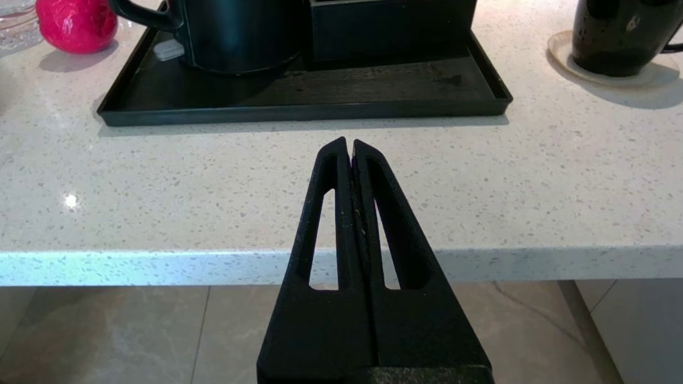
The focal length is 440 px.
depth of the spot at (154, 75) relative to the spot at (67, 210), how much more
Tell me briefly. Roughly 4.7in.
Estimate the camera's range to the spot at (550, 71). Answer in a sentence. I'd say 17.5in.
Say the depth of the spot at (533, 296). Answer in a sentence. That's 47.7in.
